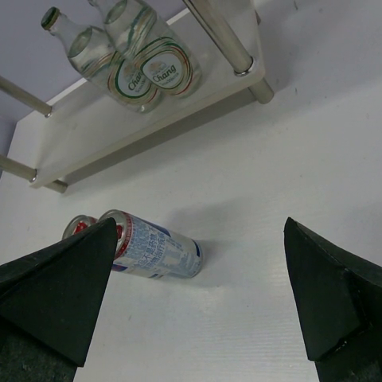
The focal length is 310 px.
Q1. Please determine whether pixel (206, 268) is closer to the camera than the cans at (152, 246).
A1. no

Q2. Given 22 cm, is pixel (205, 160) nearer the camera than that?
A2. no

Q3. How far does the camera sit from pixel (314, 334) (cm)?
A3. 10.1

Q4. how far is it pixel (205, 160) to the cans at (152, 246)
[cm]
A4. 17.6

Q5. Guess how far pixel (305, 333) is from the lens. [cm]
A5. 11.1

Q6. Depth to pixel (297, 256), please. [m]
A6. 0.121

